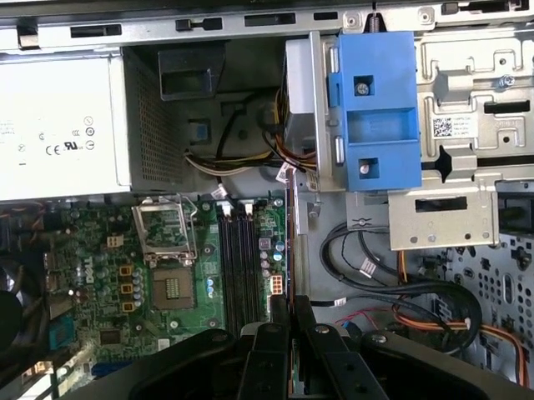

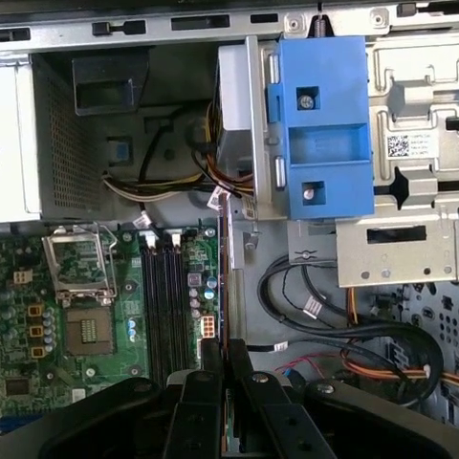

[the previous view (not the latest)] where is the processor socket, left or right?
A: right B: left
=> B
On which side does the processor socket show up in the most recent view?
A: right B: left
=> B
